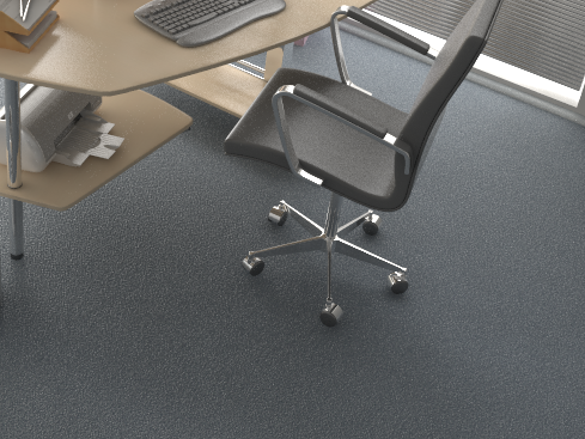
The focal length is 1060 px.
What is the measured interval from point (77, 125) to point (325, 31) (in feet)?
5.52

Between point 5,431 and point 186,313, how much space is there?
67cm

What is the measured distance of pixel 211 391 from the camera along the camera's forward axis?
2992 mm

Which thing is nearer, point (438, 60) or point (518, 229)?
point (438, 60)

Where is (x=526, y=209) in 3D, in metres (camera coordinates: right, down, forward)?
(0.85, -0.04, 3.87)

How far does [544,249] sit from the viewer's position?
3.70m

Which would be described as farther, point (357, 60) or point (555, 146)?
point (357, 60)

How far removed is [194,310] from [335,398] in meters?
0.52

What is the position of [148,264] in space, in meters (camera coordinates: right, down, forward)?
(-0.46, 0.14, 3.37)

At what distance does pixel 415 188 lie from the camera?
3.89 metres

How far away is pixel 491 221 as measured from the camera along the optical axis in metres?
3.79

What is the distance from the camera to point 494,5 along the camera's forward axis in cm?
277

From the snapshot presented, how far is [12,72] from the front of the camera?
9.20 ft

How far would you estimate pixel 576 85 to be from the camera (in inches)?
174

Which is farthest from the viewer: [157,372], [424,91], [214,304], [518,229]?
[518,229]

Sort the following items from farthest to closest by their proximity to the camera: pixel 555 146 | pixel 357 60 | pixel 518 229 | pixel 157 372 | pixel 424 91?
pixel 357 60
pixel 555 146
pixel 518 229
pixel 157 372
pixel 424 91

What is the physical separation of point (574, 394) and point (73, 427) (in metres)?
1.45

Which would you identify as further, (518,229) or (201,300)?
(518,229)

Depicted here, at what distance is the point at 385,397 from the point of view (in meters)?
3.06

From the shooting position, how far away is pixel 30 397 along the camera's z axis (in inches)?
114

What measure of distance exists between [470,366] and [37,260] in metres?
1.37

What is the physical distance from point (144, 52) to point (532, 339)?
148 centimetres

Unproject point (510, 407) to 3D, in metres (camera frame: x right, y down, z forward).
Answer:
(0.62, 0.53, 3.10)
